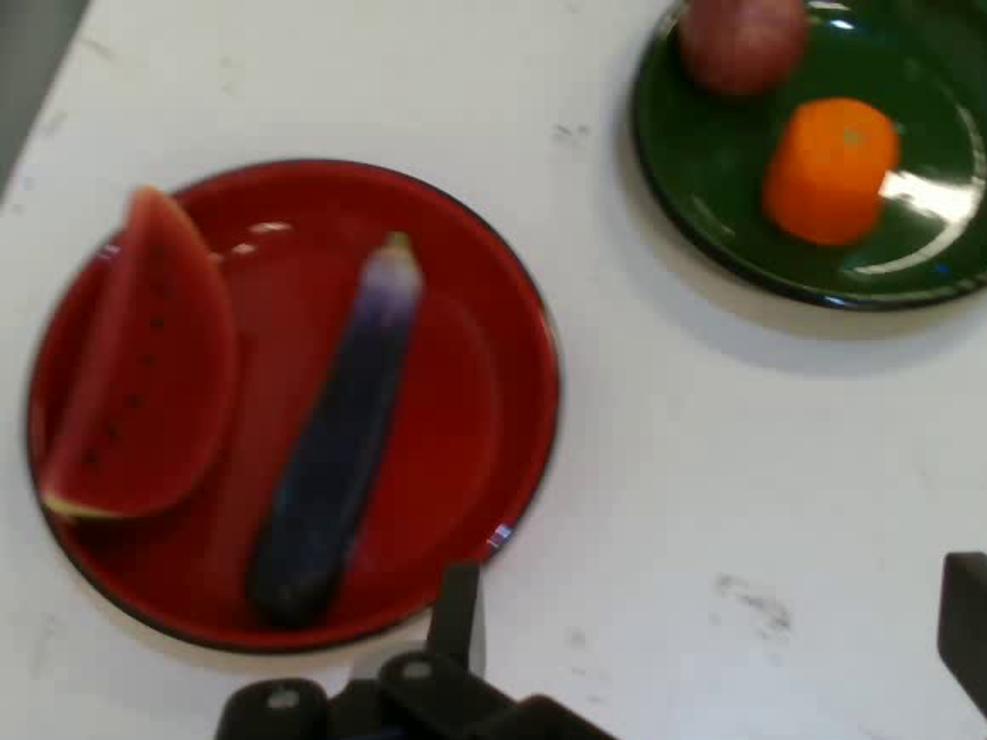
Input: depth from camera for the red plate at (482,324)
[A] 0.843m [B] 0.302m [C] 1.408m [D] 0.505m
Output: D
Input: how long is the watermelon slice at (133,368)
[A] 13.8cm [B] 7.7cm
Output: A
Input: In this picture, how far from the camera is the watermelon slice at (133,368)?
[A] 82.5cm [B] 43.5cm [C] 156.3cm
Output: B
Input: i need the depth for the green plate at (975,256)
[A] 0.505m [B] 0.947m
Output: A
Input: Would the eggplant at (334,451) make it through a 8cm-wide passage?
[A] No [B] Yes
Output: B
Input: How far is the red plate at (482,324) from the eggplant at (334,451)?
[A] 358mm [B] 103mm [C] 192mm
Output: B
